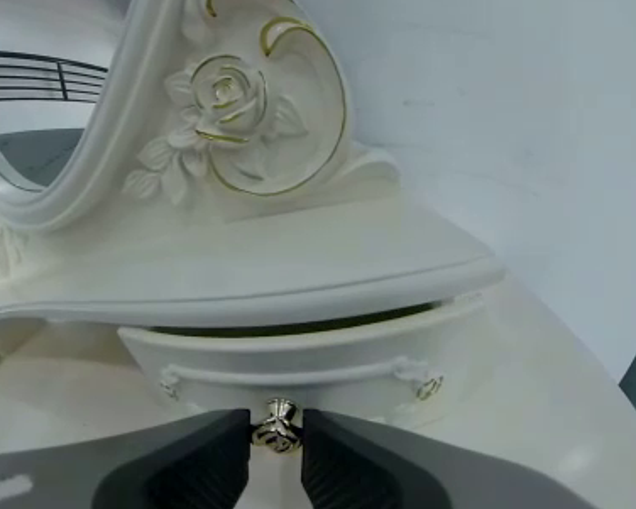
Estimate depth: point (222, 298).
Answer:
9.0cm.
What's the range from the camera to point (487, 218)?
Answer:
22.4cm.
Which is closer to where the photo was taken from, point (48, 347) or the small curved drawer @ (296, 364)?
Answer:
The small curved drawer @ (296, 364).
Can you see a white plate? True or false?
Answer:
False.
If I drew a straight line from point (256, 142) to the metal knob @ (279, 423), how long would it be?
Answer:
18.6cm.
